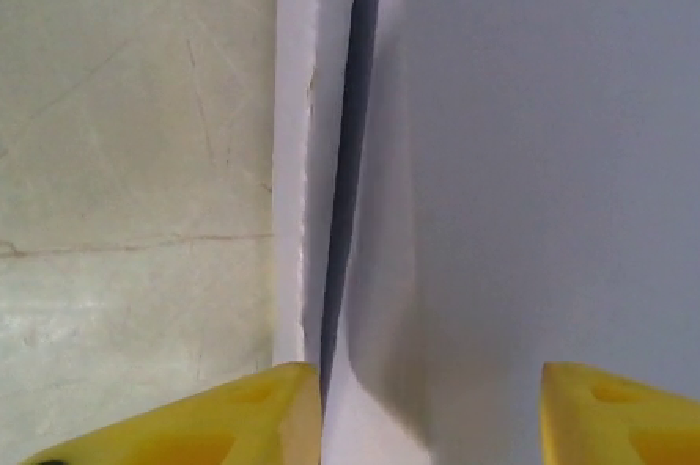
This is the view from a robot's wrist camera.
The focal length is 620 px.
<question>How far would my fingertips travel in a straight line to get to the paper box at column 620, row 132 (cm)? Number only.</question>
<answer>6.3</answer>
